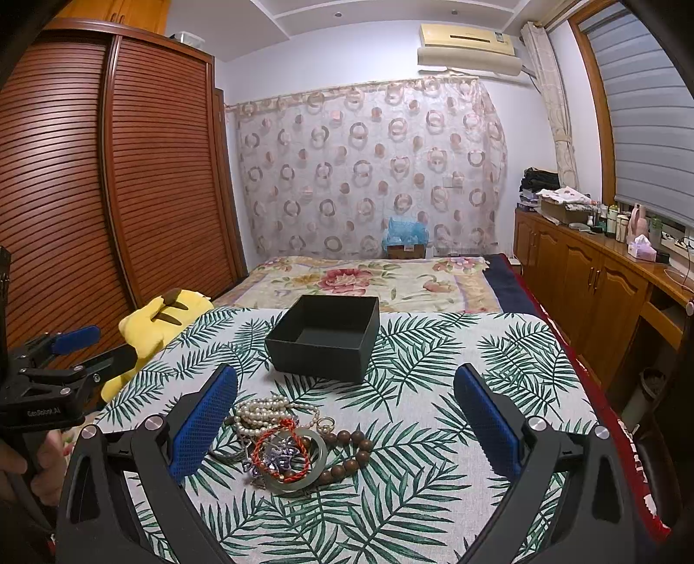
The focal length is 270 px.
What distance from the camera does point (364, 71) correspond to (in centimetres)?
163.7

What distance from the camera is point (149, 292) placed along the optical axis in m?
0.85

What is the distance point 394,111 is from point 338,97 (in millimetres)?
480

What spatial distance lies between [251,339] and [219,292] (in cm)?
104.6

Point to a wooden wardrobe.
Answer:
(109,195)

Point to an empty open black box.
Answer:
(325, 336)

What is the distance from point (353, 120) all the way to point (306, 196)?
76.3 cm

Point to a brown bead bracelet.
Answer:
(347, 451)

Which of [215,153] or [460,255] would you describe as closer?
[215,153]

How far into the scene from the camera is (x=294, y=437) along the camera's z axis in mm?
231

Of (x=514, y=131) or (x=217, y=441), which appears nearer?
(x=217, y=441)

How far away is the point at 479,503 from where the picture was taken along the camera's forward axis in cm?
15.4

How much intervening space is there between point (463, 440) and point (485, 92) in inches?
94.80

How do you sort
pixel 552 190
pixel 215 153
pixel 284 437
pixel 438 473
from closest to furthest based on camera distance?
pixel 438 473 < pixel 284 437 < pixel 215 153 < pixel 552 190

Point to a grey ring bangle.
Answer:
(319, 460)

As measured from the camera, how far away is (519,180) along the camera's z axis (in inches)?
69.15

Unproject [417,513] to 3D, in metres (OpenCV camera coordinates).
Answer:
(0.060, 0.186, 0.162)

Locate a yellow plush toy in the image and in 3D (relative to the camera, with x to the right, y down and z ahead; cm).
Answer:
(161,321), at (-55.7, 8.7, 66.5)

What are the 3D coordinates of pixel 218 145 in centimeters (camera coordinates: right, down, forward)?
(-70.8, -82.5, 120.5)

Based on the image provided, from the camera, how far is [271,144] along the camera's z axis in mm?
1988

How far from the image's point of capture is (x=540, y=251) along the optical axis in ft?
4.97

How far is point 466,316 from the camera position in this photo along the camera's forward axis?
419 mm
